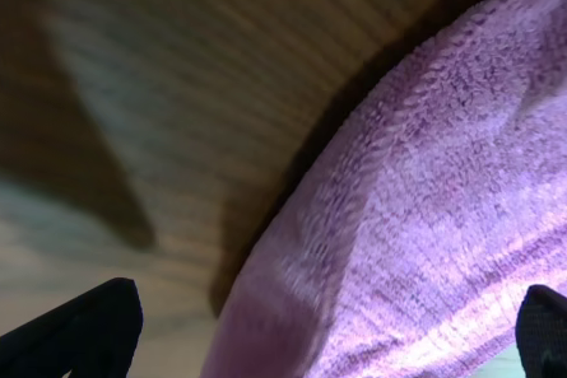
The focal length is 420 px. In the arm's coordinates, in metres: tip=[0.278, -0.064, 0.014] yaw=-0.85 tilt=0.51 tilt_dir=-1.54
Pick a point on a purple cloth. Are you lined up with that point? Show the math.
Purple cloth: pixel (521, 168)
Where the gripper would land: (321, 301)
Offset right in the image ~ 0.084 m
Offset up in the image ~ -0.009 m, after correcting for the viewing angle (in raw pixels, the point is above the landing spot)
Image right, in the arm's axes = (cos(yaw), sin(yaw)) = (cos(-0.85), sin(-0.85)) = (0.660, -0.751)
Image up, in the arm's axes = (-sin(yaw), cos(yaw)) = (0.751, 0.660)
Move = offset right * image right + offset up * image up = 0.084 * (0.660, -0.751) + (-0.009) * (0.751, 0.660) = (0.049, -0.069) m
Goal = tip + move = (0.278, -0.064) + (0.049, -0.069) = (0.327, -0.133) m
Length of the move = sqrt(0.049**2 + (-0.069)**2) = 0.085 m
Lined up (within 0.02 m)? 0.085 >= 0.02, so no
